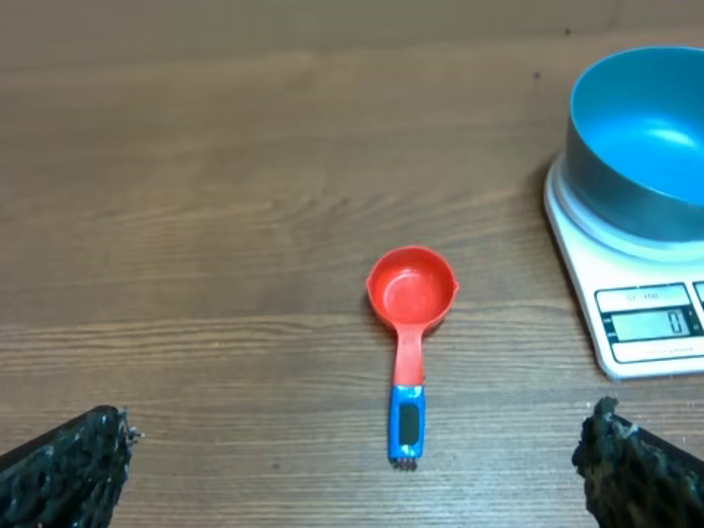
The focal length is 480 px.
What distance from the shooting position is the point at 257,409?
336mm

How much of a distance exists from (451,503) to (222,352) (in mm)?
192

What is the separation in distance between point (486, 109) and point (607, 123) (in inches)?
5.36

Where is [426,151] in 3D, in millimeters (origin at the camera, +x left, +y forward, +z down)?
(-73, 469, -111)

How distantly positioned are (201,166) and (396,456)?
33.6cm

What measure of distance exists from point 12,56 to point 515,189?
0.617m

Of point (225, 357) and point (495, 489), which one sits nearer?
point (495, 489)

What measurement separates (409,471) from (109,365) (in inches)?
9.29

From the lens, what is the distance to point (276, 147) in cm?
48.9

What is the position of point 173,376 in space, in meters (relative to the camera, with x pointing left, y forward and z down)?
(0.132, 0.355, 0.083)

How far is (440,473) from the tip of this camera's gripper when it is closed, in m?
0.238

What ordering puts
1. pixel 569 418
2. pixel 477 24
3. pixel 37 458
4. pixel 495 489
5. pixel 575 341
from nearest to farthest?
1. pixel 37 458
2. pixel 495 489
3. pixel 569 418
4. pixel 575 341
5. pixel 477 24

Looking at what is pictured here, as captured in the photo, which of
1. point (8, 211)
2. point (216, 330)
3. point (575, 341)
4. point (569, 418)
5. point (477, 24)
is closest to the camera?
point (569, 418)

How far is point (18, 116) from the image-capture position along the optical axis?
1.811 ft

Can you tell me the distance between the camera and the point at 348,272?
0.395 m

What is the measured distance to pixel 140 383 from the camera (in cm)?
35.3

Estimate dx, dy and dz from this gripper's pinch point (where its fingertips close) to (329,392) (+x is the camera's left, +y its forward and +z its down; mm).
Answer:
(17, 244, 57)

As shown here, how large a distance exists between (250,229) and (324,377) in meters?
0.158

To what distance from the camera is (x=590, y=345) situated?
34.3 cm

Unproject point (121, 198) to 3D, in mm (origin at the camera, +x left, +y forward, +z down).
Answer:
(223, 463, -63)

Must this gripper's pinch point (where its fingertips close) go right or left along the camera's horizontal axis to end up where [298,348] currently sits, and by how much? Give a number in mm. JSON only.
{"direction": "left", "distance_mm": 41}

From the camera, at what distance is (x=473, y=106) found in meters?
0.503

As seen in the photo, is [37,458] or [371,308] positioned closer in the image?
[37,458]

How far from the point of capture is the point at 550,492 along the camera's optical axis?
0.957ft

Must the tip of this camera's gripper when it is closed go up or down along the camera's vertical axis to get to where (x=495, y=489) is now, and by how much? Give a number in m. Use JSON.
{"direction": "down", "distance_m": 0.107}

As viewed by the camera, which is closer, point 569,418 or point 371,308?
point 569,418

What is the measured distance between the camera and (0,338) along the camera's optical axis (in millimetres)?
384
